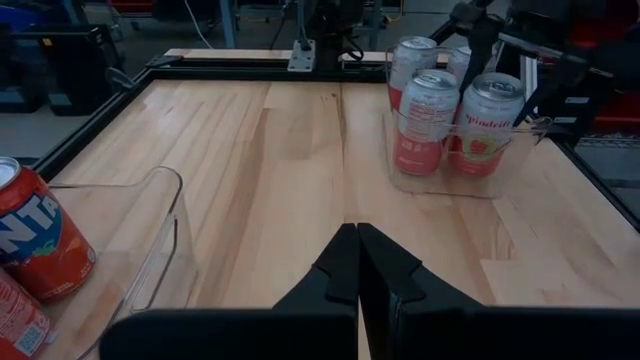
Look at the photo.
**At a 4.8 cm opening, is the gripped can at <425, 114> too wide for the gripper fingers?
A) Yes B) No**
A)

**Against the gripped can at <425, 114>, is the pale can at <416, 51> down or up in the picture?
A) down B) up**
B)

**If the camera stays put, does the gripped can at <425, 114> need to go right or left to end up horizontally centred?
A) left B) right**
A)

